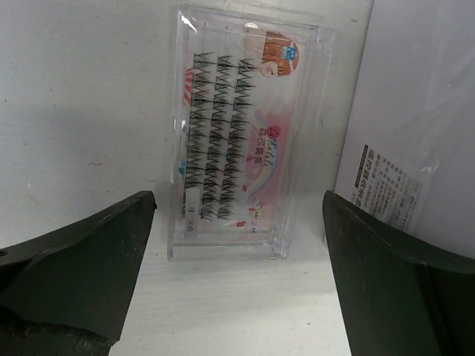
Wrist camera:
Input: How far away is the glossy flat packet located at (430,112) from the hand's fingertips in inches? Just the number.
Output: 3.4
